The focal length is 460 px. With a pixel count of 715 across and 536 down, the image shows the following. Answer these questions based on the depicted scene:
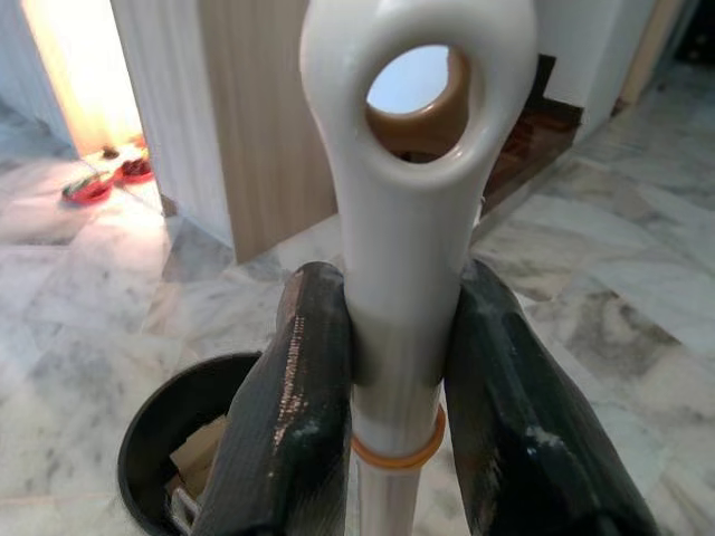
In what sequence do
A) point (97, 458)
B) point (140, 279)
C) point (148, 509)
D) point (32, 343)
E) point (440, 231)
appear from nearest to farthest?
point (440, 231) → point (148, 509) → point (97, 458) → point (32, 343) → point (140, 279)

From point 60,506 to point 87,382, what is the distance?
0.823 ft

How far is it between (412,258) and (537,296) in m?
1.267

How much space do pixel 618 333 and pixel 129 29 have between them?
4.643 ft

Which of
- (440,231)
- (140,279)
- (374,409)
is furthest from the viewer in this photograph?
(140,279)

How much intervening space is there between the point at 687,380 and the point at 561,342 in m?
0.273

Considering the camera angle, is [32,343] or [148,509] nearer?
[148,509]

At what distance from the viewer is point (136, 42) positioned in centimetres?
110.2

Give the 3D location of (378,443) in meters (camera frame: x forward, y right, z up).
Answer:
(0.102, 0.004, -0.040)

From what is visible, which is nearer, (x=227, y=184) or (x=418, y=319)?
(x=418, y=319)

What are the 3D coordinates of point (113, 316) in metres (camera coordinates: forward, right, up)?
(1.106, -0.603, -0.120)

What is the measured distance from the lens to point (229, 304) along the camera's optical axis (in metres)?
1.160

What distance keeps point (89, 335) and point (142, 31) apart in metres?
0.720

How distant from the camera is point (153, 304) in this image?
114.8 cm

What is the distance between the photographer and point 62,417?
89.6 cm

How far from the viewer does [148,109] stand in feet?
4.018

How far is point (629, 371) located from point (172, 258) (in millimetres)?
1207

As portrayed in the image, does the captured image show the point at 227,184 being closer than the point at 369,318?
No

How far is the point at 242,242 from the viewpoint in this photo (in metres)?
1.266

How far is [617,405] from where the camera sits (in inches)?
37.99

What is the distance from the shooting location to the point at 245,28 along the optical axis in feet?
3.251

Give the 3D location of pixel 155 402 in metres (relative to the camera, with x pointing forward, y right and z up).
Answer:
(0.625, -0.282, -0.185)

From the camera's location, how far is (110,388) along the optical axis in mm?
947
